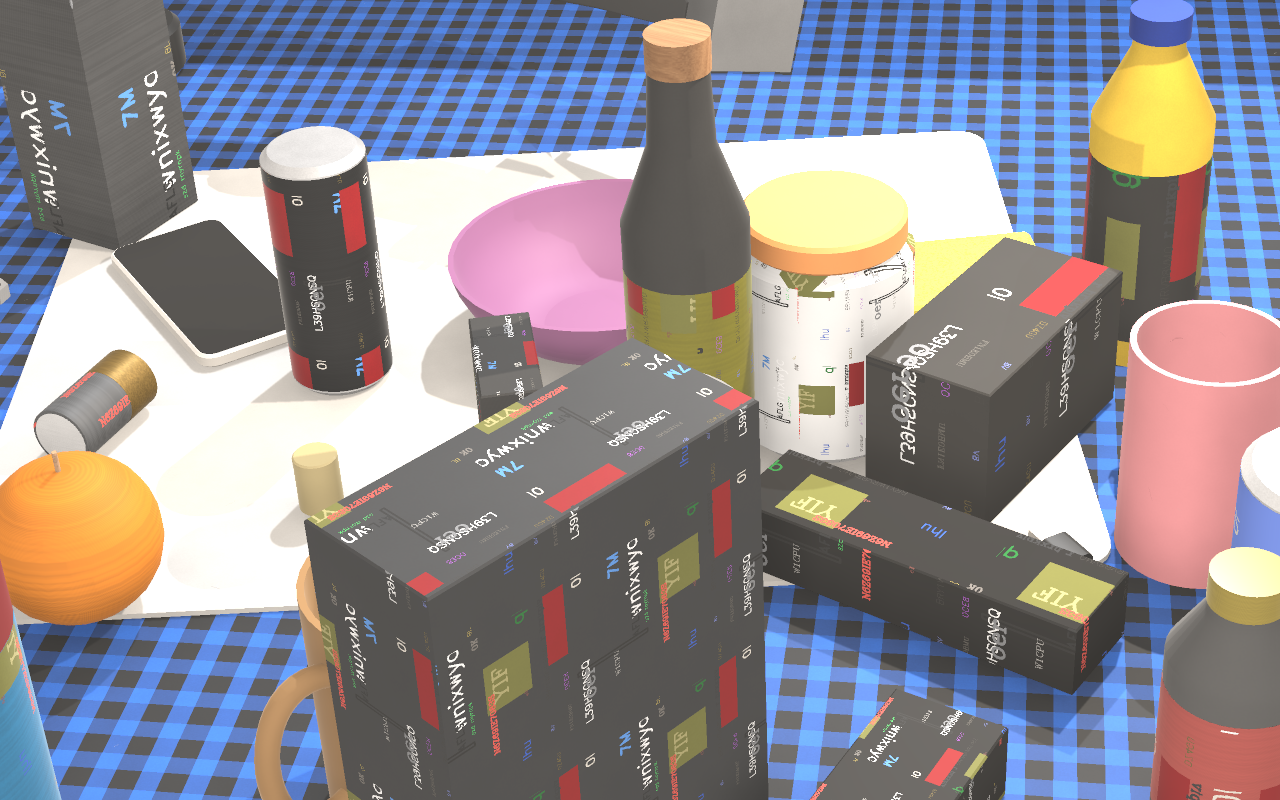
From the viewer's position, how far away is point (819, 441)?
112.0cm

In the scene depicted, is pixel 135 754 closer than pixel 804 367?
Yes

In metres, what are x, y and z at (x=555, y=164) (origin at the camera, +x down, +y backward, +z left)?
(-0.144, -1.411, 0.052)

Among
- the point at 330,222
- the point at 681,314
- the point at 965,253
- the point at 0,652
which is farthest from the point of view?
the point at 965,253

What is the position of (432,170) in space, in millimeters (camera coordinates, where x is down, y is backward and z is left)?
(-140, -1413, 127)

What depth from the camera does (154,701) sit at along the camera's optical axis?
101.3cm

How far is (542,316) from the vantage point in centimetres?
125.5

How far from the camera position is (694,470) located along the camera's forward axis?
807 millimetres

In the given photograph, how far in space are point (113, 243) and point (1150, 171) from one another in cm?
59.6

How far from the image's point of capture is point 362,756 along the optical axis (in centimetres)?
81.7

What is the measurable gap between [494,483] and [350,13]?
905 millimetres

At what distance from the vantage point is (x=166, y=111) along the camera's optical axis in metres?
1.35

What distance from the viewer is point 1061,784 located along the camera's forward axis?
37.08 inches

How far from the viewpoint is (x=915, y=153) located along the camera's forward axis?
1400 millimetres

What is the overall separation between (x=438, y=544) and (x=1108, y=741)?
13.62 inches

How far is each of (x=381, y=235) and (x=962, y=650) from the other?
49.2 centimetres

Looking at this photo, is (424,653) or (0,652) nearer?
(424,653)

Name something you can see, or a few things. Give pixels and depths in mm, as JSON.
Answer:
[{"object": "box", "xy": [992, 377], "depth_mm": 1054}, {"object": "bottle", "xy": [687, 219], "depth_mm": 1035}]
